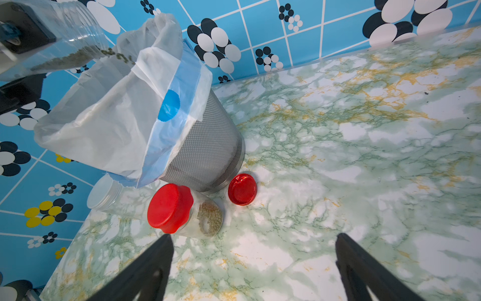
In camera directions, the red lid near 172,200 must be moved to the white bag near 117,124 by 30 mm to the left, 101 mm up and 71 mm back.
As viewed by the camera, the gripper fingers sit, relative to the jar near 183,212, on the right.
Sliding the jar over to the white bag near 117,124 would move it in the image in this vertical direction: up.
